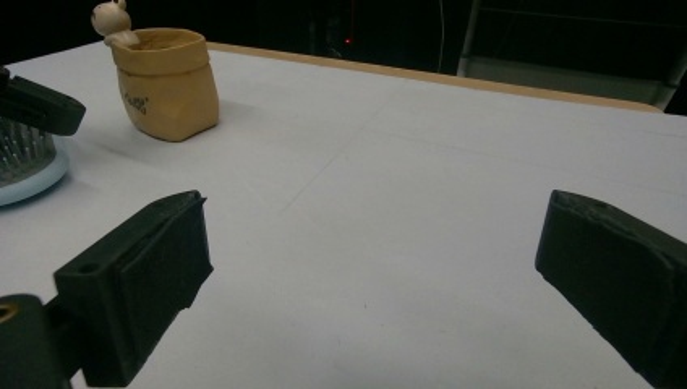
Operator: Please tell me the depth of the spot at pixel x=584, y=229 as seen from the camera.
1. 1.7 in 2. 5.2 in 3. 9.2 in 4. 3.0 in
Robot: 4
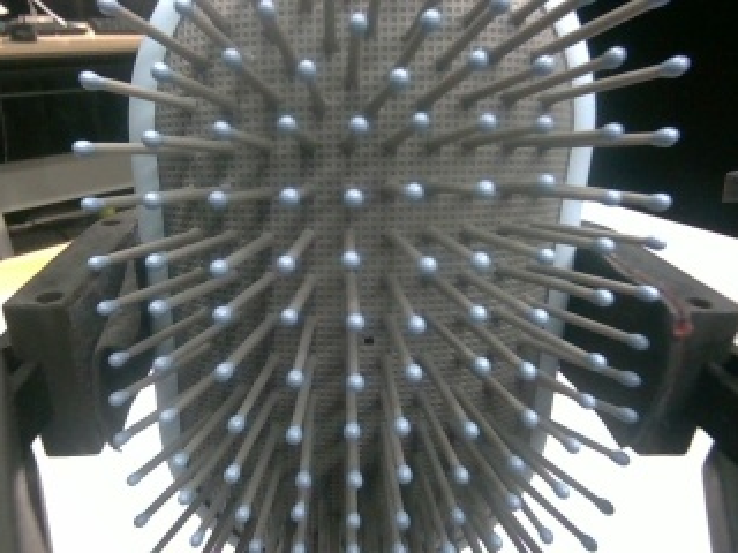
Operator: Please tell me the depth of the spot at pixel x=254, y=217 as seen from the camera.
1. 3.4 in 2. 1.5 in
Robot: 1
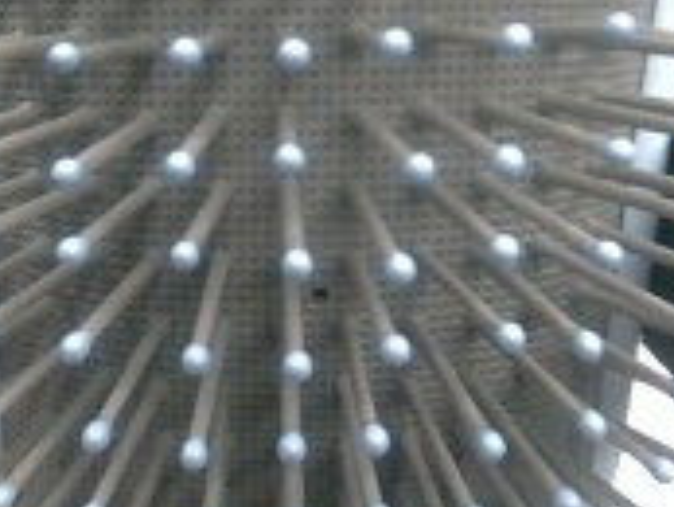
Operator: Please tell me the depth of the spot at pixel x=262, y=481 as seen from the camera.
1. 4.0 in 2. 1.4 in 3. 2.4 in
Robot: 1
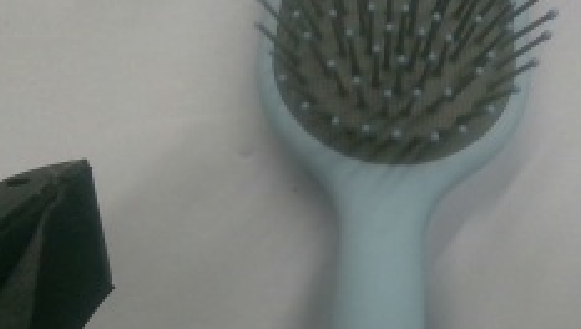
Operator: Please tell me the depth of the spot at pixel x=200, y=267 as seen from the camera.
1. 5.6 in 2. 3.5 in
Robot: 1
